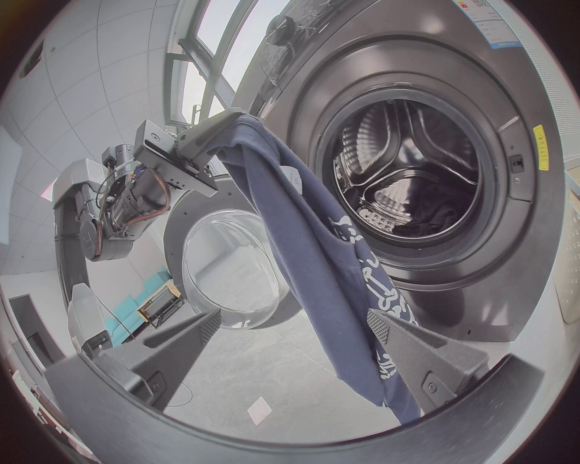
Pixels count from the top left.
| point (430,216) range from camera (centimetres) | 29.8 |
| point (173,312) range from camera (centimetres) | 204.1 |
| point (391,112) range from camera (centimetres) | 32.5 |
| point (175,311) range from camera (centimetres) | 205.2 |
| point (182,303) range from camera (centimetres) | 213.7 |
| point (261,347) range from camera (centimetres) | 66.0 |
